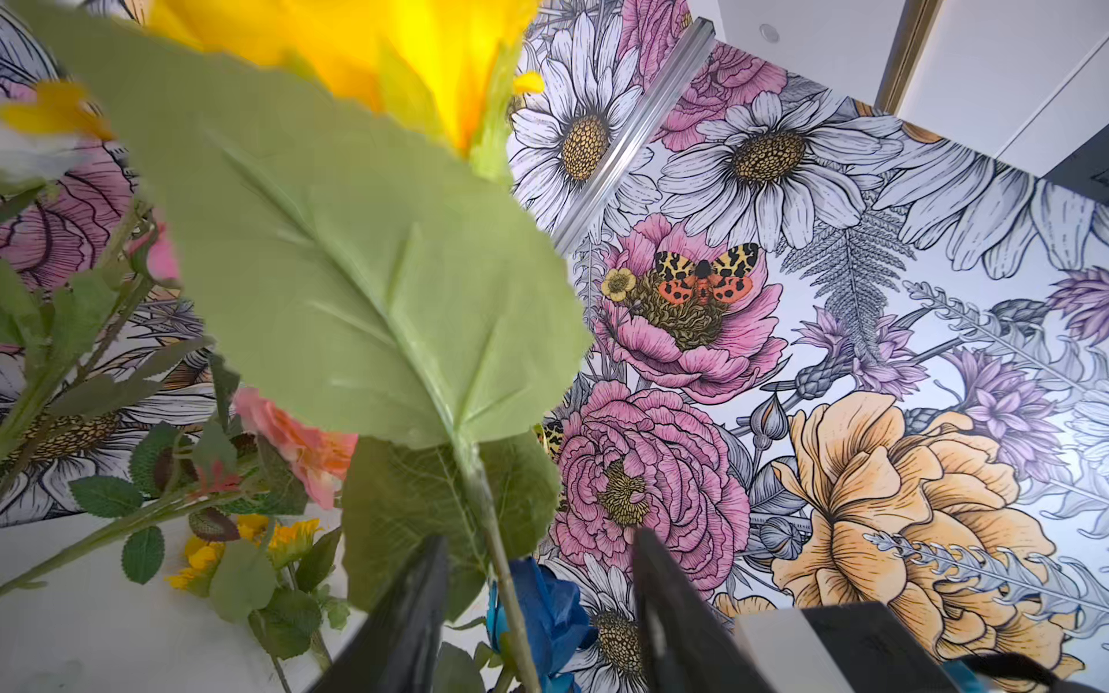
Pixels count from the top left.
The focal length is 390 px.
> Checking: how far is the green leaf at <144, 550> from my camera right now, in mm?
215 millimeters, roughly.
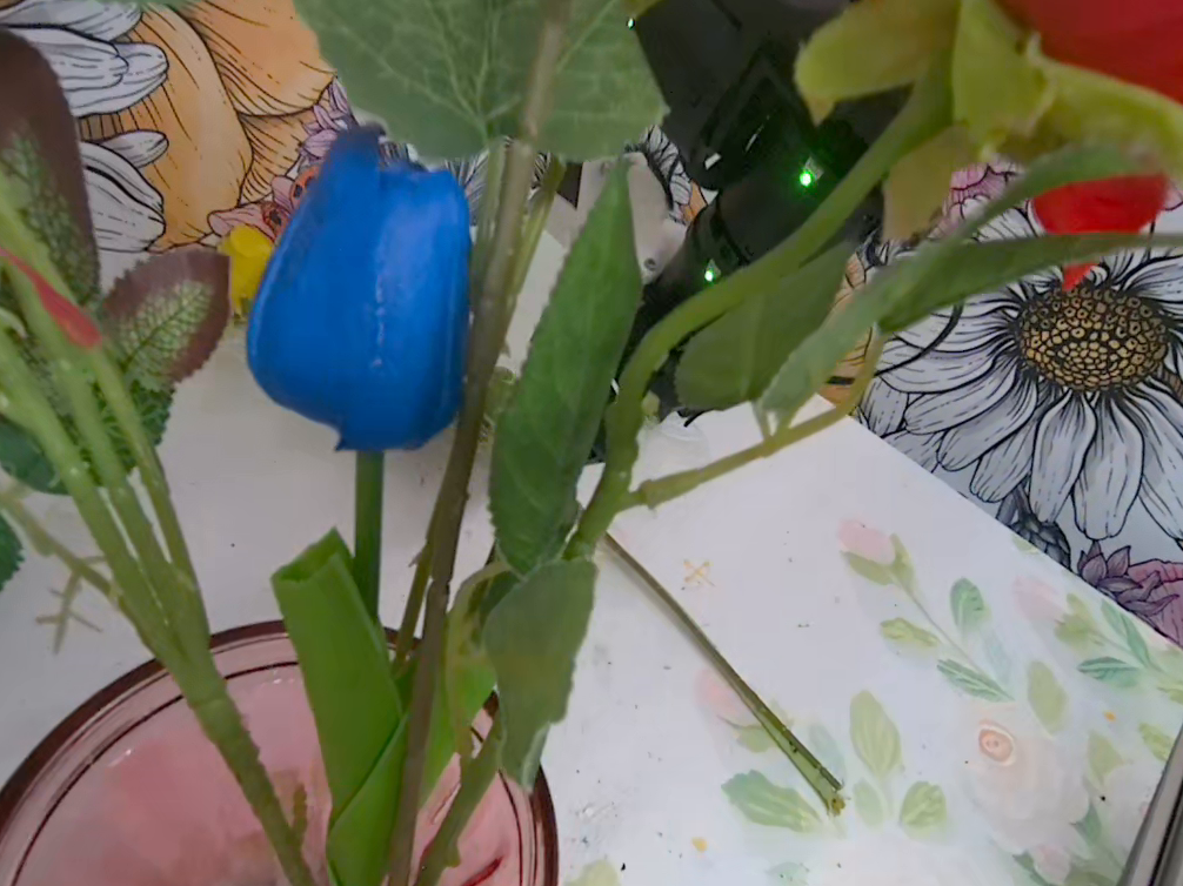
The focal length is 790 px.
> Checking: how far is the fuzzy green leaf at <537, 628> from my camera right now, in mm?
120 millimeters, roughly.
